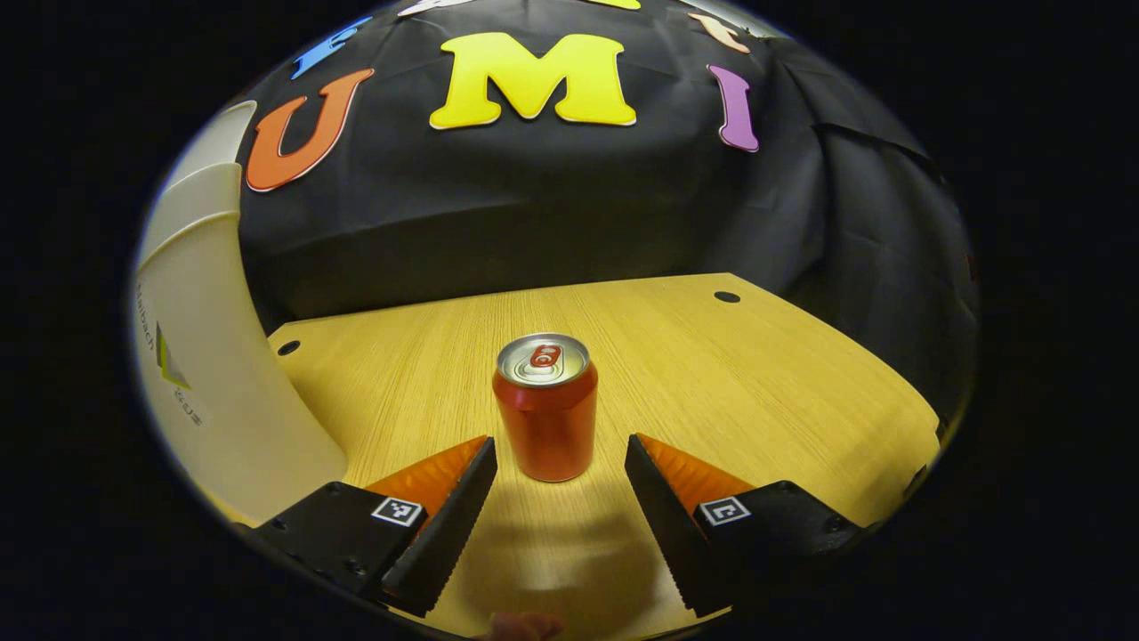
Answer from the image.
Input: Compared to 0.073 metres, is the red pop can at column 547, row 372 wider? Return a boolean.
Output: false
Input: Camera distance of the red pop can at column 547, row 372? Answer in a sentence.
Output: Relative to the camera, the red pop can at column 547, row 372 sits at a depth of 0.152 metres.
